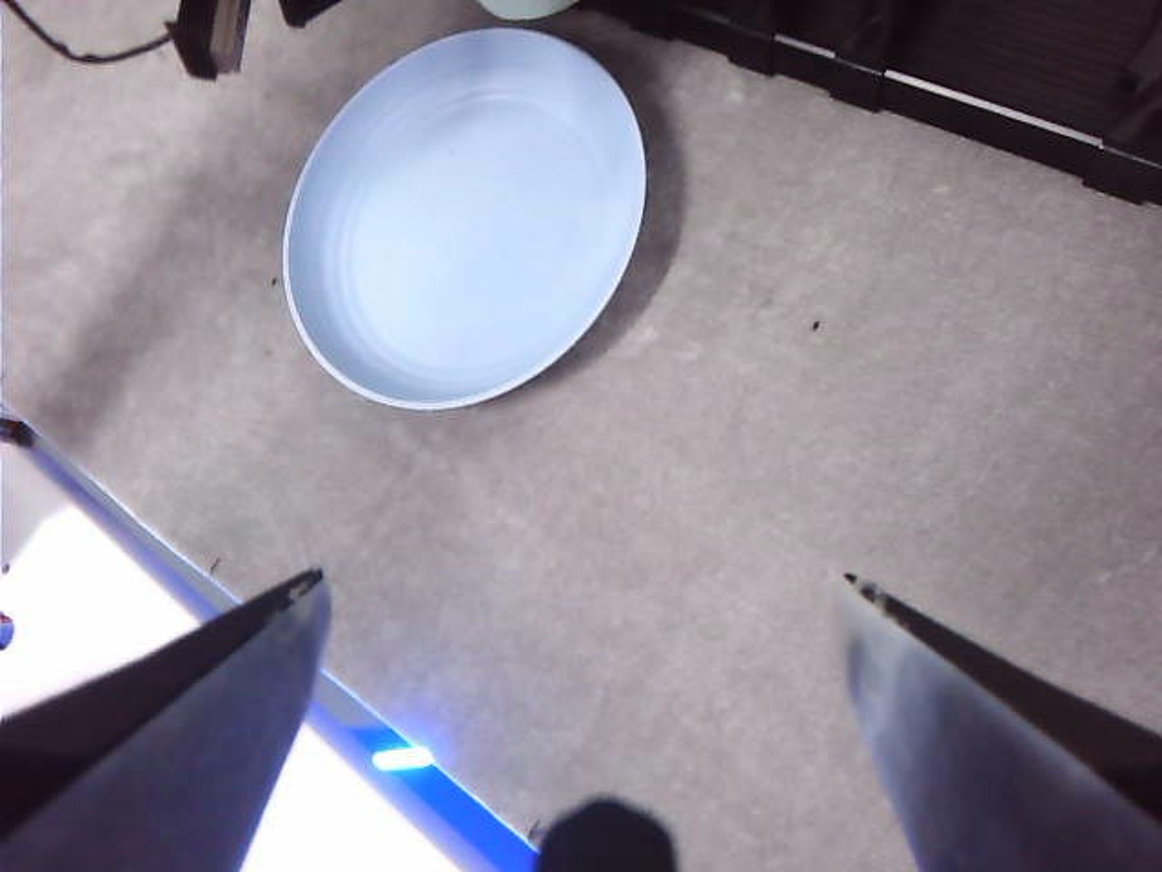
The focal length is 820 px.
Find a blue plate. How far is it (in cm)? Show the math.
Position in the image: (469, 217)
Edges: (341, 384), (587, 55)
Apparent span = sqrt((587 - 341)^2 + (384 - 55)^2) = 411 px
Physical span: about 19.8 cm
Depth = focal length * physical span / apparent span = 820 * 19.8 / 411 = 39.5 cm
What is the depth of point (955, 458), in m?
0.327
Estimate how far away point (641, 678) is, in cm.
35.2
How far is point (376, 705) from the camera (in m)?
0.391
